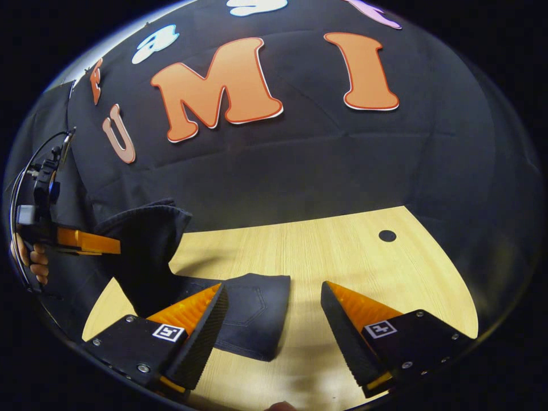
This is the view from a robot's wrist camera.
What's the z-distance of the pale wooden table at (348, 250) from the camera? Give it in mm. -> 466 mm.
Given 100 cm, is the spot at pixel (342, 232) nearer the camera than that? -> Yes.
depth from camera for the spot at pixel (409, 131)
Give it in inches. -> 15.0 in.
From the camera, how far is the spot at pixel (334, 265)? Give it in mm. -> 431 mm.
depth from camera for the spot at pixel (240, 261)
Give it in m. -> 0.509 m.
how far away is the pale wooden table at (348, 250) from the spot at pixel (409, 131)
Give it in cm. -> 43.5 cm.
